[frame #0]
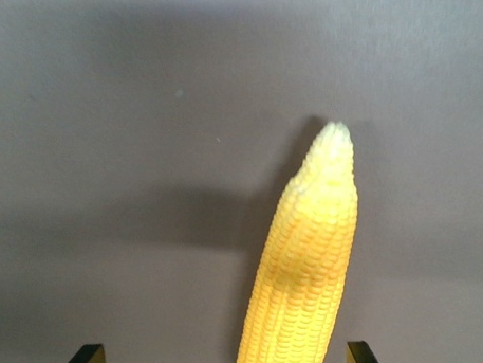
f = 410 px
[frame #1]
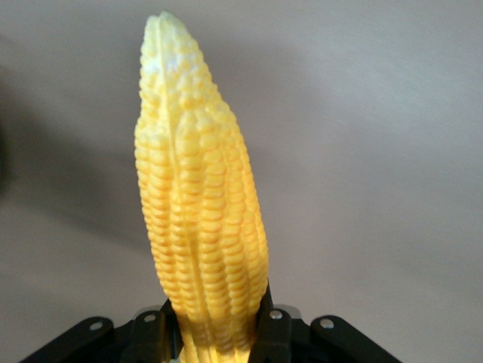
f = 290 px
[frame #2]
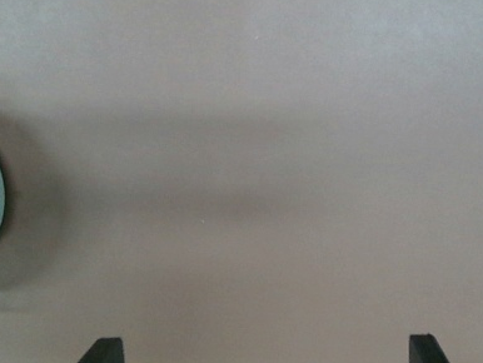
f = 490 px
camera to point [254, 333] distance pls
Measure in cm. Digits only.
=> 66.8
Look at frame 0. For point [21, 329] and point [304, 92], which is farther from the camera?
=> point [21, 329]
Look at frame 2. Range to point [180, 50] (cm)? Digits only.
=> 59.0
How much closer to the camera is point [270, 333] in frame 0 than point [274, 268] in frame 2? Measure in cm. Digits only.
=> 43.0
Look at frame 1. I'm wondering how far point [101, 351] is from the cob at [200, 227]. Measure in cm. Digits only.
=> 5.4
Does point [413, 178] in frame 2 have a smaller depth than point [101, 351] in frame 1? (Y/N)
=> N
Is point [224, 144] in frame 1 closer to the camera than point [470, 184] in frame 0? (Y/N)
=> Y
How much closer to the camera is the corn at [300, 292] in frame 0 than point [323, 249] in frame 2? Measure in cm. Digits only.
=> 42.2
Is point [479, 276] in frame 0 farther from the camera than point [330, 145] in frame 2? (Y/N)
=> N
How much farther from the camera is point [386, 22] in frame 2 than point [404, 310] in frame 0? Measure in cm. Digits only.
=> 28.9
